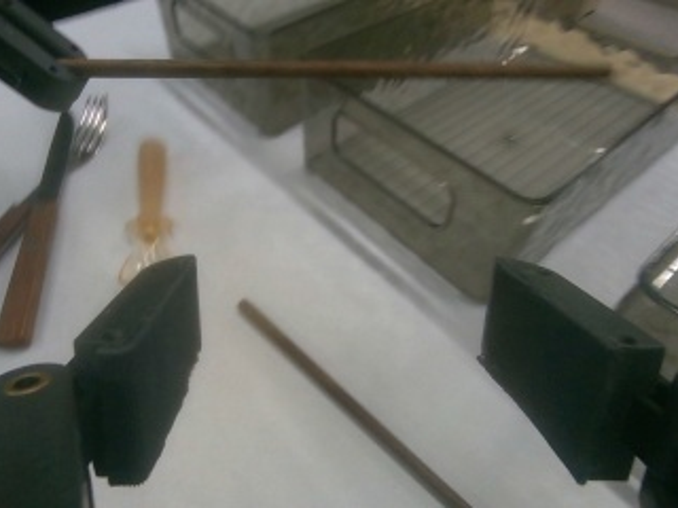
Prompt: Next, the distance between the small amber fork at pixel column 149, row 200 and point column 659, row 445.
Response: approximately 0.269 meters

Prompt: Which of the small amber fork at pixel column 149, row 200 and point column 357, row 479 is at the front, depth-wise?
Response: point column 357, row 479

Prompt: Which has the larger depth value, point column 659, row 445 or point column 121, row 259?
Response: point column 121, row 259

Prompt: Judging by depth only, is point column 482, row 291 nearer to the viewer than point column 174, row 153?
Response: yes

